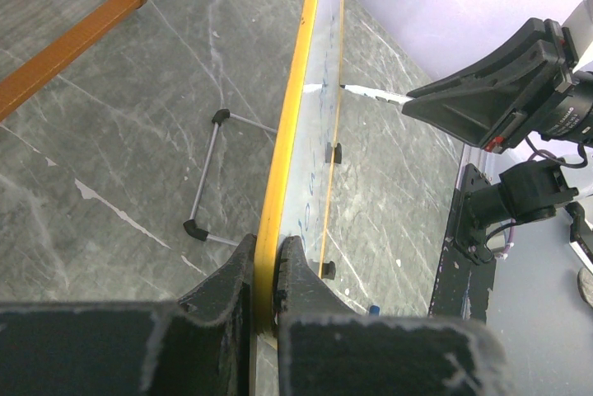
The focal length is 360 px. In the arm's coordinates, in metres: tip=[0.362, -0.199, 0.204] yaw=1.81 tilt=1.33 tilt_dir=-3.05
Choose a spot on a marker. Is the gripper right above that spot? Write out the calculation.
Marker: pixel (395, 99)
Going straight down, the gripper lands at: (162, 297)
Offset right in the image ≈ 0.173 m
Offset up in the image ≈ 0.194 m
Image right, in the arm's axes = (cos(yaw), sin(yaw)) = (cos(1.81), sin(1.81)) = (-0.237, 0.972)
Image up, in the arm's axes = (-sin(yaw), cos(yaw)) = (-0.972, -0.237)
Move = offset right × image right + offset up × image up = 0.173 × (-0.237, 0.972) + 0.194 × (-0.972, -0.237) = (-0.230, 0.122) m
Goal = tip + move = (0.362, -0.199) + (-0.230, 0.122) = (0.132, -0.077) m
Distance to move = √((-0.230)² + 0.122²) = 0.260 m
Lined up (within 0.02 m)? 0.260 ≥ 0.02, so no
